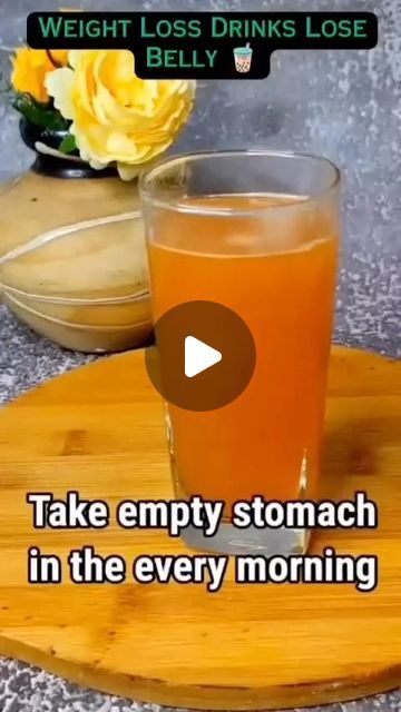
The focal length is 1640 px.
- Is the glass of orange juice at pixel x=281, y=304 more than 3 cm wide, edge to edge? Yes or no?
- Yes.
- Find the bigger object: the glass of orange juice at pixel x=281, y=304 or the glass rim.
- The glass of orange juice.
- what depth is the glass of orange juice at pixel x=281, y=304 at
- 54.3 cm, roughly.
